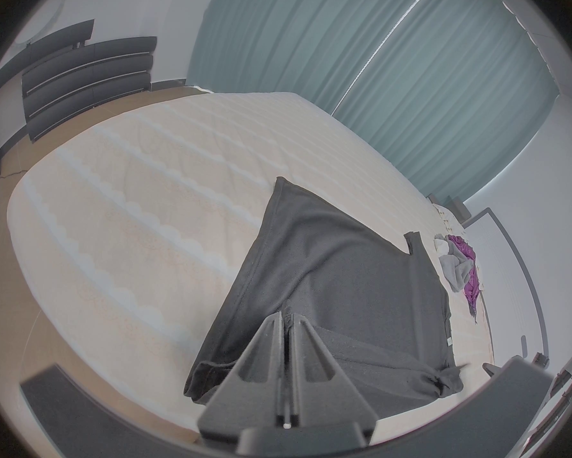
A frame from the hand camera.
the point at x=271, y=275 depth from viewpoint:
182 mm
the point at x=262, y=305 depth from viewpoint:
157 mm
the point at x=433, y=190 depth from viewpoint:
1387 mm
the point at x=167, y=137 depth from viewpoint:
231 mm
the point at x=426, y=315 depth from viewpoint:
270 mm
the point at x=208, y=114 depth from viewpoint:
327 mm
